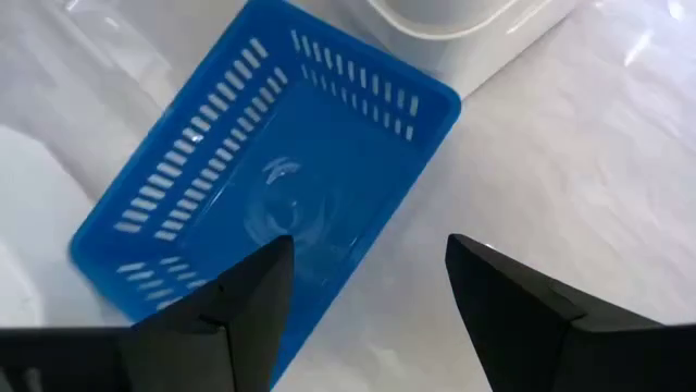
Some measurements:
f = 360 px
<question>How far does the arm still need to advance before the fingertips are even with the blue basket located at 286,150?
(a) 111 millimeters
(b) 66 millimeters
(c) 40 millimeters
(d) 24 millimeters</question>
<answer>(a) 111 millimeters</answer>
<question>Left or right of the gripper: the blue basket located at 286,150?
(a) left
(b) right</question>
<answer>(a) left</answer>
